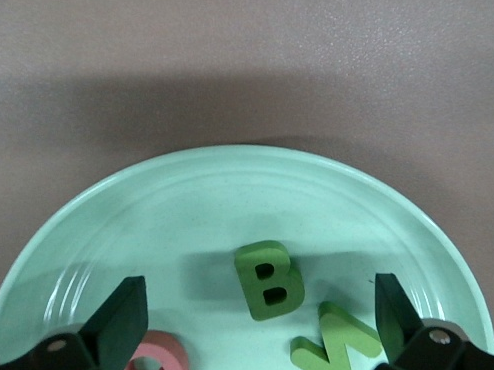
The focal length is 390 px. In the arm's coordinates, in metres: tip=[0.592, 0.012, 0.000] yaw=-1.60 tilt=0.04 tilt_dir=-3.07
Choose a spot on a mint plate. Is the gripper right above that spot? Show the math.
Mint plate: at (195, 210)
Spot straight below the gripper: (260, 281)
Gap right in the image ≈ -0.026 m
Gap up in the image ≈ 0.032 m
Image right, in the arm's axes = (cos(yaw), sin(yaw)) = (cos(-1.60), sin(-1.60)) = (-0.029, -1.000)
Image up, in the arm's axes = (-sin(yaw), cos(yaw)) = (1.000, -0.029)
Move = gap right · image right + gap up · image up = -0.026 · (-0.029, -1.000) + 0.032 · (1.000, -0.029) = (0.033, 0.025) m
Goal = tip + move = (0.592, 0.012) + (0.033, 0.025) = (0.625, 0.037) m
Distance to move = √(0.033² + 0.025²) = 0.041 m
Lined up (within 0.02 m)? 0.041 ≥ 0.02, so no
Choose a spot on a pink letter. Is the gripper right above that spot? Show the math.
Pink letter: at (161, 360)
Spot straight below the gripper: (260, 281)
Gap right in the image ≈ -0.042 m
Gap up in the image ≈ -0.032 m
Image right, in the arm's axes = (cos(yaw), sin(yaw)) = (cos(-1.60), sin(-1.60)) = (-0.029, -1.000)
Image up, in the arm's axes = (-sin(yaw), cos(yaw)) = (1.000, -0.029)
Move = gap right · image right + gap up · image up = -0.042 · (-0.029, -1.000) + (-0.032) · (1.000, -0.029) = (-0.031, 0.043) m
Goal = tip + move = (0.592, 0.012) + (-0.031, 0.043) = (0.561, 0.055) m
Distance to move = √((-0.031)² + 0.043²) = 0.053 m
Lined up (within 0.02 m)? 0.053 ≥ 0.02, so no
